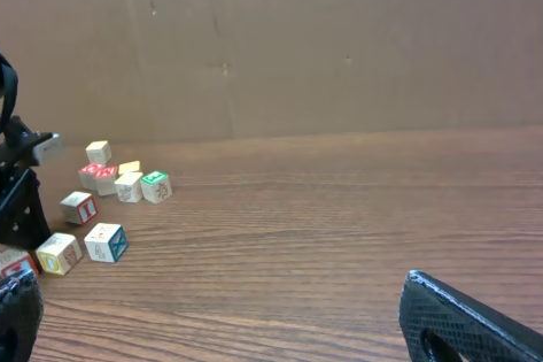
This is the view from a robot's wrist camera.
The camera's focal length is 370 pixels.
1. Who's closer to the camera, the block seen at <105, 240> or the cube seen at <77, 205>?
the block
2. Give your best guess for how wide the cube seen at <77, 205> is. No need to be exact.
0.04 m
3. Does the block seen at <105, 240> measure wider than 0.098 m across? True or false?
false
